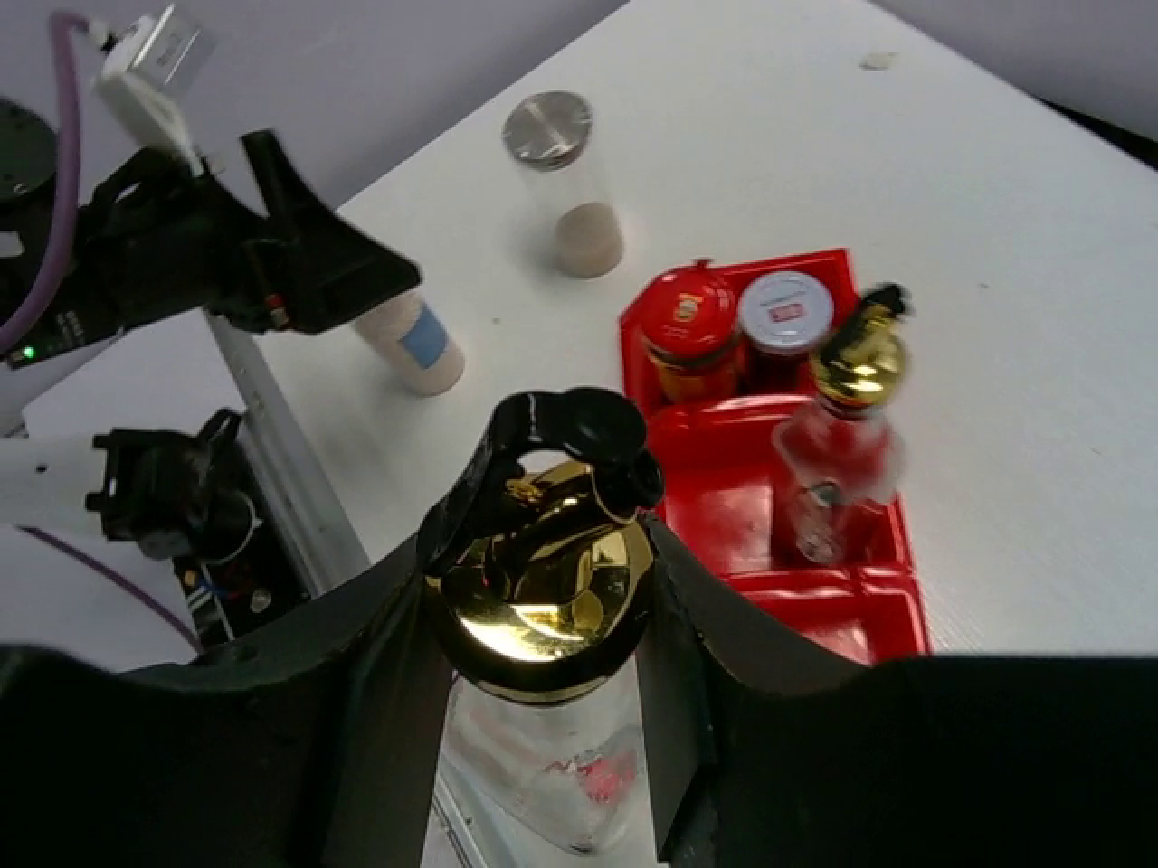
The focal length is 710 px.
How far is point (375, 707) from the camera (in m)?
0.08
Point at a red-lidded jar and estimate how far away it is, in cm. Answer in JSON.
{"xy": [690, 324], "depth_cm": 44.9}
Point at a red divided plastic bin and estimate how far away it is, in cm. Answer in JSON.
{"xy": [858, 606], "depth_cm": 43.4}
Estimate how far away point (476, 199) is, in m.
0.72
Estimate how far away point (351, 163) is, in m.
0.78
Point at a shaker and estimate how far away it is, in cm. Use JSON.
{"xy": [549, 125], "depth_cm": 52.5}
